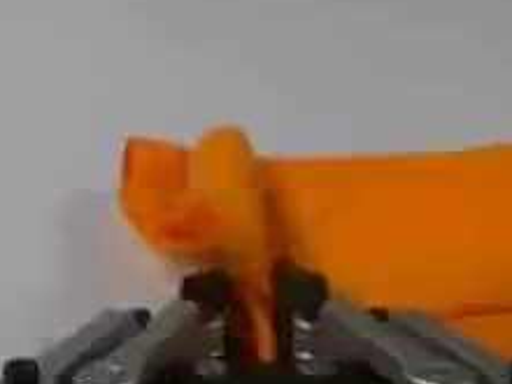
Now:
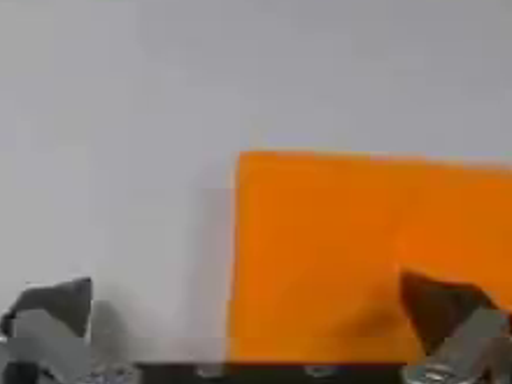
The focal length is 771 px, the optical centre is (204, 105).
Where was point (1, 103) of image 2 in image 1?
out of view
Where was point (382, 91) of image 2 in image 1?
[334, 40]
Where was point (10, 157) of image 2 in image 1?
out of view
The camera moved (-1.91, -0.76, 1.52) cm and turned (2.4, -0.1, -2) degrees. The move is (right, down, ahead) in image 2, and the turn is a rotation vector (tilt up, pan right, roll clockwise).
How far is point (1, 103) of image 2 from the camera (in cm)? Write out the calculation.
Match in image 1: out of view, so can't triangulate
Depth ≈ 34.5 cm
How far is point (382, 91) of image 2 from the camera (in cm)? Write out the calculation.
Match in image 1: (334, 40)
Lens distortion: small
Without the rotation = (334, 40) rotated by (-2.4, 0.1, 2) degrees = (337, 77)
Parallax in x = 337 − 382 = -45 px
Pixels from centre = 337 − 204 = 133 px
Depth = (focal length × move right − pixels from centre × move ahead) / parallax = (771 × (-1.91) − 133 × 1.52) / (-45) = (-1472.61 − 202.16) / (-45) = -1674.77 / (-45) = 37.2 cm
